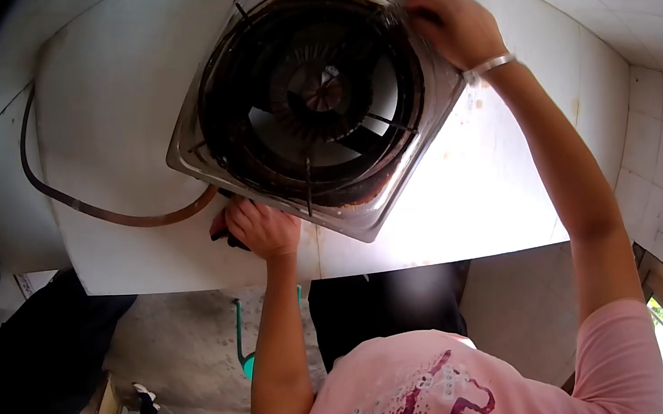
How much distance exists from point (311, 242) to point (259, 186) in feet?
0.635

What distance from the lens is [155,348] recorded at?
1563 millimetres

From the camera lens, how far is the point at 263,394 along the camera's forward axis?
250 millimetres

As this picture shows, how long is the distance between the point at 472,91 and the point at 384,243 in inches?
12.57

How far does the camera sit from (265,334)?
325 mm

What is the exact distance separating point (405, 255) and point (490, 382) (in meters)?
0.337

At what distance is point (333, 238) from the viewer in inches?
18.60

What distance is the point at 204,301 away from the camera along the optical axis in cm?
141.4

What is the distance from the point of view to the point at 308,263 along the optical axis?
19.30 inches

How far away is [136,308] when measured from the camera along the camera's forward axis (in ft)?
4.732

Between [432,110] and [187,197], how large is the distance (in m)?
0.365

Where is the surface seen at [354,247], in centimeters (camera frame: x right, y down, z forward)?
(4.1, 7.2, 48.7)

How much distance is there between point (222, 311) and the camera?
1471 millimetres

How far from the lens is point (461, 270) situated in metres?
1.459

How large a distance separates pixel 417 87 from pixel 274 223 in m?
0.270

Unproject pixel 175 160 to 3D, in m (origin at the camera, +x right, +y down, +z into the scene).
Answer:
(-0.183, -0.058, 0.283)

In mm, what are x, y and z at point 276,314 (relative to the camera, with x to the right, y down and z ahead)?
(-77, 142, 346)

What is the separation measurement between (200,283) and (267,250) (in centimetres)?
18.0
